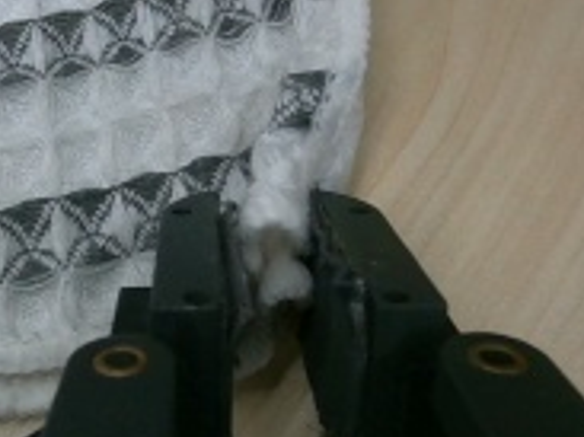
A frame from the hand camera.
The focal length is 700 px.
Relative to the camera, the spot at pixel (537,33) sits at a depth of 133 millimetres.
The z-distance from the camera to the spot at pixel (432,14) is 133 millimetres.
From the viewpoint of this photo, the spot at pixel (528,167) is 123 millimetres away.
